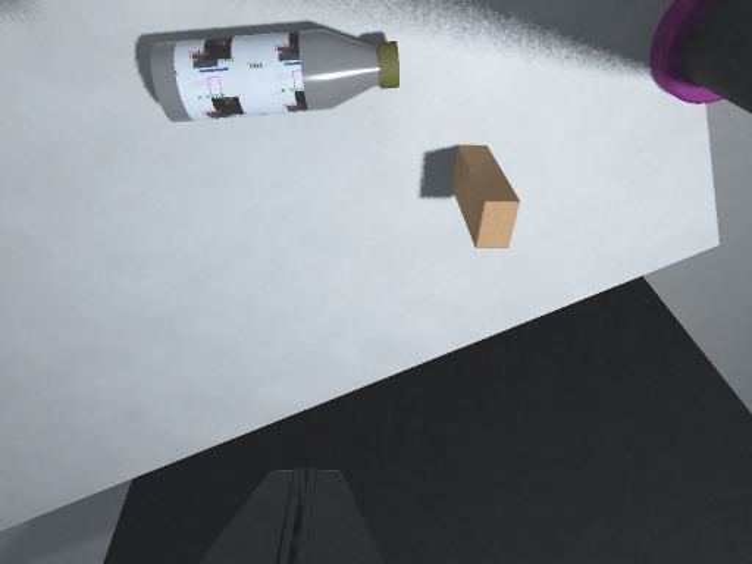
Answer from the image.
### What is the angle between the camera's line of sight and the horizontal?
52°.

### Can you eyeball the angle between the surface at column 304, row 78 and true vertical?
83°.

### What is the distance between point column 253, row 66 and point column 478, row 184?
0.172 meters.

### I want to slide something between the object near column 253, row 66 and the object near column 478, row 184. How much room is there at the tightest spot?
0.078 meters.

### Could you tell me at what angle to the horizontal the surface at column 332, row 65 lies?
30°.

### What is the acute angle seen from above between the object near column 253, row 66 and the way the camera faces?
89°.

